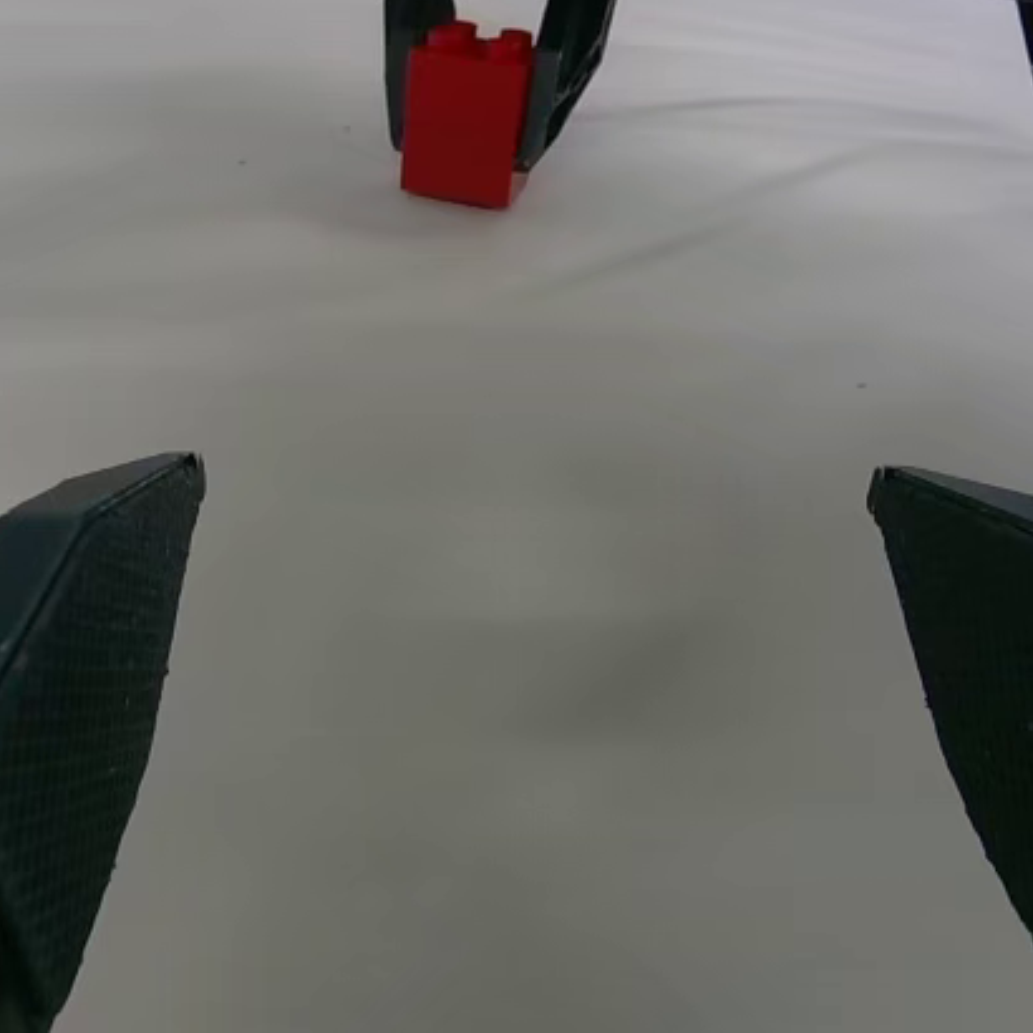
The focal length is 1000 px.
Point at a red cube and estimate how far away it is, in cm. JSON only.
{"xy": [472, 114], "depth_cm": 24.5}
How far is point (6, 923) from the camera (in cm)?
6.2
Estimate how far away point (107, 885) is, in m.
0.074
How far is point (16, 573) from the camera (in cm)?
6.9
